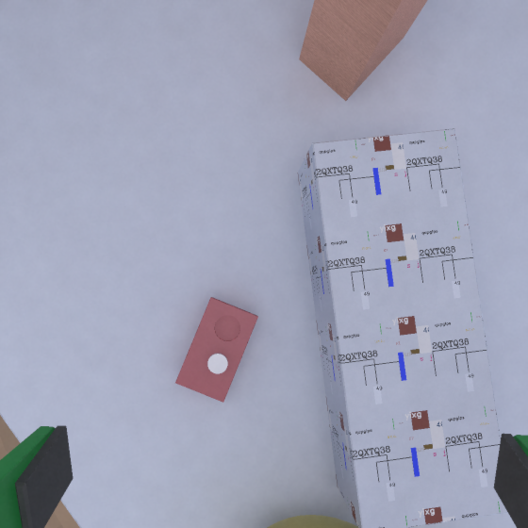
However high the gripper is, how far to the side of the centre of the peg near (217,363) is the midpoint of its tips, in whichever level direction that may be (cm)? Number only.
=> 3
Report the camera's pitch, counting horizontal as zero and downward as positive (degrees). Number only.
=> 85
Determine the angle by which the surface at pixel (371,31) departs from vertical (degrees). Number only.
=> 0
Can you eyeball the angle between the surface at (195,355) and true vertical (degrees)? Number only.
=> 90
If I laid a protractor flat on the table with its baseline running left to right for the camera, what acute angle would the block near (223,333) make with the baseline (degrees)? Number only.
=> 68
